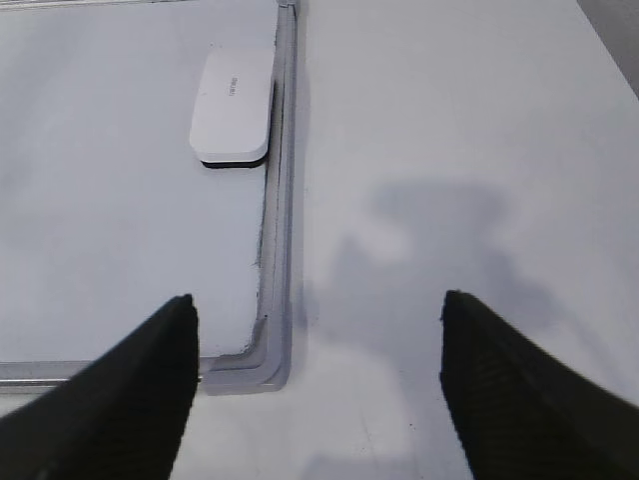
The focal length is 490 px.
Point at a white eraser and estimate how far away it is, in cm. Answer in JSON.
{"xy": [232, 112], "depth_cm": 39.8}
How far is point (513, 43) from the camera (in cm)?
49.0
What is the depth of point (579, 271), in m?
0.342
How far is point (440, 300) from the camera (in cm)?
33.4
